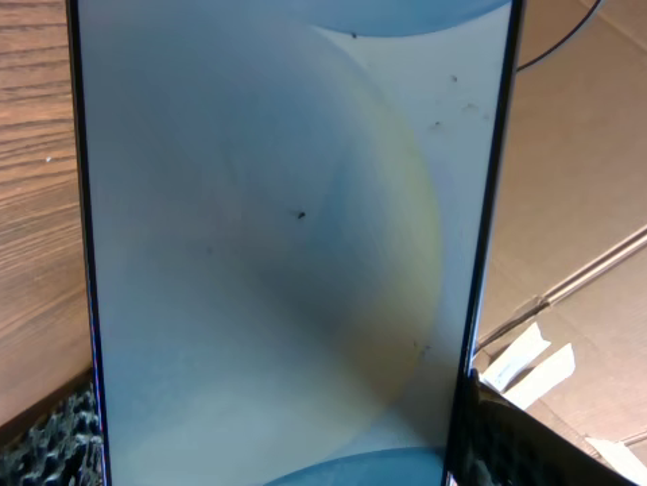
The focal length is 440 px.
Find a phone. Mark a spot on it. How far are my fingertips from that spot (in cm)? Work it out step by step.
Where the fingertips would meet: at (281, 399), depth ≈ 9.5 cm
Phone: at (291, 120), depth ≈ 7.3 cm
Forward = object depth - fingertip depth = 7.3 - 9.5 = -2.2 cm
Right of the fingertips ≈ 0.2 cm
Down from the fingertips ≈ -5.4 cm
Distance = √(forward² + right² + down²) = √((-2.2)² + 0.2² + (-5.4)²) = 5.8 cm
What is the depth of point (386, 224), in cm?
7.7
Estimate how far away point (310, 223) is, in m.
0.078
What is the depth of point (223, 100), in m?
0.072
